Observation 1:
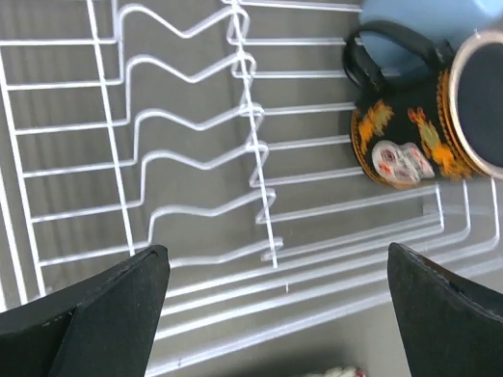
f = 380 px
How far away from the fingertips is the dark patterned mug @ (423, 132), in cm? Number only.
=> 17.6
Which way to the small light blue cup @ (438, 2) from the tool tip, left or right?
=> right
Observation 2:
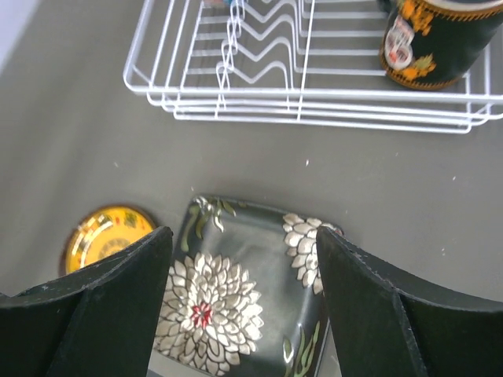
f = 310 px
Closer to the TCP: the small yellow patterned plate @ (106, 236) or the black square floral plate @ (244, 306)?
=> black square floral plate
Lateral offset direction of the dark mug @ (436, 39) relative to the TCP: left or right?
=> right
